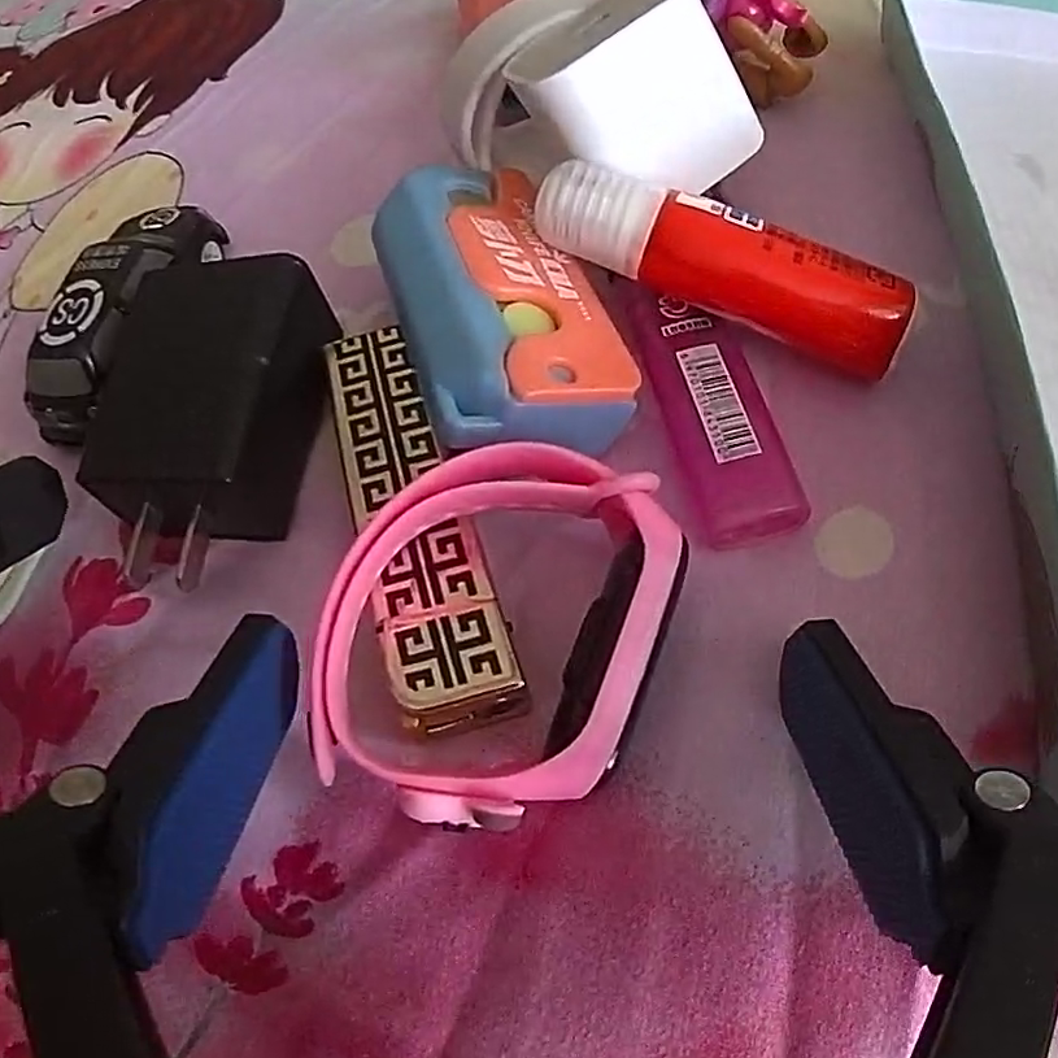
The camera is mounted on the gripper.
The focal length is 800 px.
Would moving the pink smartwatch at [621, 635] leftward in the camera view bring it horizontally closer to the red glue bottle at [809, 296]?

no

Between the red glue bottle at [809, 296] and the image centre, which has the smaller pixel x-coordinate, the object or the centre?

the centre

Pushing it away from the image centre, which direction does the pink lighter at [728, 455] go: right or left?

right

If the image is covered over from the bottom upward, is the red glue bottle at [809, 296] hidden before the pink lighter at [728, 455]?

no

